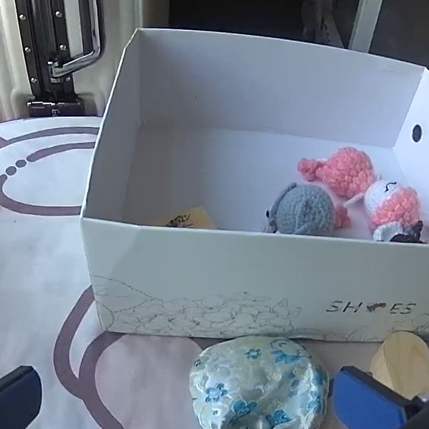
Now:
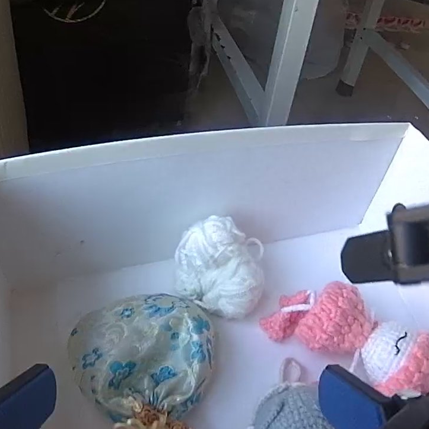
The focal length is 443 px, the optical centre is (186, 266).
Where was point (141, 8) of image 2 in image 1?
out of view
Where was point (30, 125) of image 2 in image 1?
hidden
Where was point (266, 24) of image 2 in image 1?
hidden
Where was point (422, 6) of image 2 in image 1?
out of view
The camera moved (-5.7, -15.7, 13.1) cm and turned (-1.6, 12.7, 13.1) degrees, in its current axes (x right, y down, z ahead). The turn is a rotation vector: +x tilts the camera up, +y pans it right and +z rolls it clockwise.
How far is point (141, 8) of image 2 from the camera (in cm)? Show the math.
Same point in image 1: out of view, so can't triangulate
Depth by eye ≈ 52.9 cm
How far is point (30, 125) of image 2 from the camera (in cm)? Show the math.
Same point in image 1: hidden, so can't triangulate
Depth by eye ≈ 59.7 cm
